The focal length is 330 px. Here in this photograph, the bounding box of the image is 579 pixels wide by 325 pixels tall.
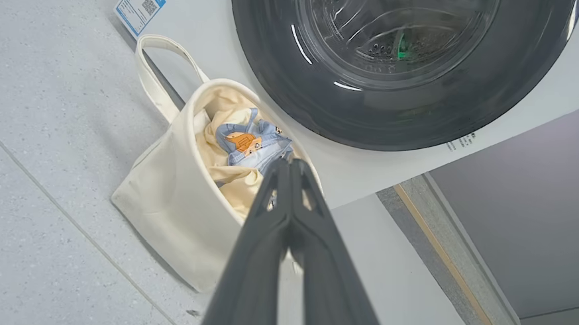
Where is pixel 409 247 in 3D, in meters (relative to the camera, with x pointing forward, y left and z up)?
(1.471, -0.535, -0.382)

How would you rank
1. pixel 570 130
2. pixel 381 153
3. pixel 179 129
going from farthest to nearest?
pixel 570 130
pixel 381 153
pixel 179 129

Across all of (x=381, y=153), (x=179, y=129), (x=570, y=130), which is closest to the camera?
(x=179, y=129)

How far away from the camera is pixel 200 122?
0.55 m

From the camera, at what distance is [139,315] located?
50.2cm

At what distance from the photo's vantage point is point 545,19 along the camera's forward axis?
390 mm

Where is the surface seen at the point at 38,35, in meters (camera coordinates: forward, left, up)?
(0.541, 0.433, 0.218)

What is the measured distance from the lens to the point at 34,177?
18.10 inches

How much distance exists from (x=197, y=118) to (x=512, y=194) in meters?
1.71

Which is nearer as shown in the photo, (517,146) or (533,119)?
(533,119)

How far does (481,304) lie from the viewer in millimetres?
1600

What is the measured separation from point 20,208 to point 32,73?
0.738ft

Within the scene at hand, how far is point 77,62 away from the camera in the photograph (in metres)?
0.58

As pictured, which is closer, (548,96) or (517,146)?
(548,96)

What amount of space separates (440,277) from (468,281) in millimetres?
160

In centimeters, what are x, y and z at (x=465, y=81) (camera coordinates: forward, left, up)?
(47.5, -26.8, 12.3)

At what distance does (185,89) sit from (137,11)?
6.93 inches

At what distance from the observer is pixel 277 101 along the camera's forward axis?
57.0cm

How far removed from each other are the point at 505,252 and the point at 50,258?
2.08 metres

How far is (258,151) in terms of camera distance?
0.51 meters

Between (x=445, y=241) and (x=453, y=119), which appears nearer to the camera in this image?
(x=453, y=119)

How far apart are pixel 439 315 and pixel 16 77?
63.53 inches

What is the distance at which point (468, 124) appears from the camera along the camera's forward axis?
1.602 ft
